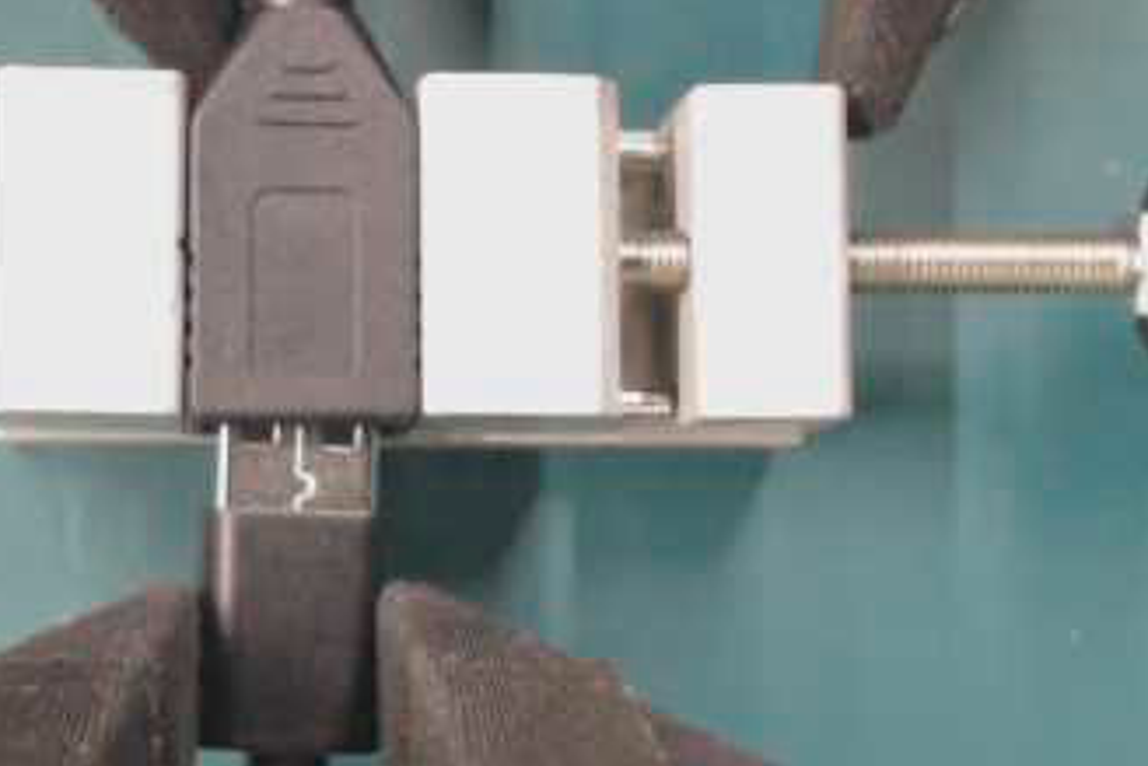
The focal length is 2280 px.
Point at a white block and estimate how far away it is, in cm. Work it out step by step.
Position in the image: (78, 145)
Edge pixels: (82, 71), (82, 428)
Size in pixels = 428 − 71 = 357 px
True size ≈ 2.5 cm
Depth = focal length × true size ÷ size in pixels = 2280 × 2.5 ÷ 357 = 16.0 cm
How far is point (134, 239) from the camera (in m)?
0.17
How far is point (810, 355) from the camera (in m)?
0.16
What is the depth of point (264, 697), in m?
0.17
